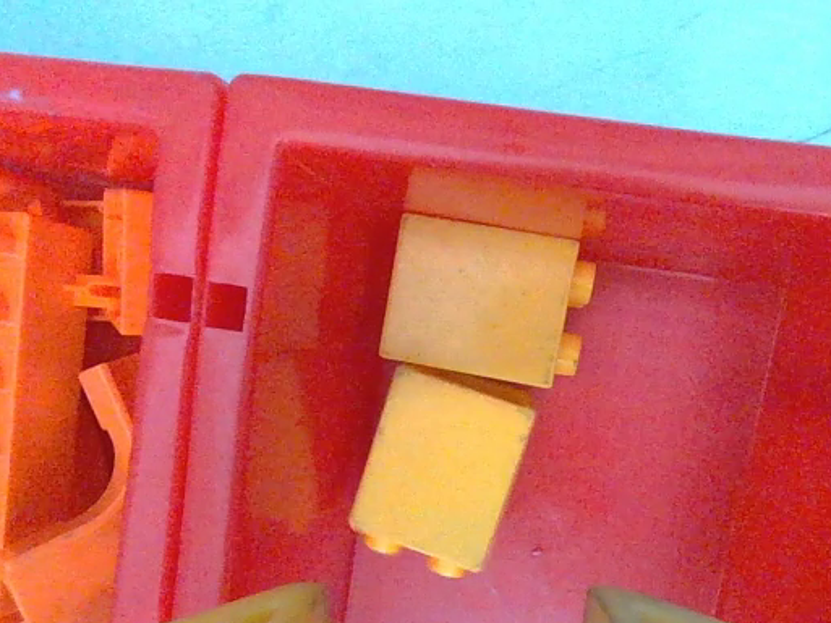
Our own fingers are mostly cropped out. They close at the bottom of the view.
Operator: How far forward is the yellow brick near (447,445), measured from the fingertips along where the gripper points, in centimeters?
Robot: 4.8
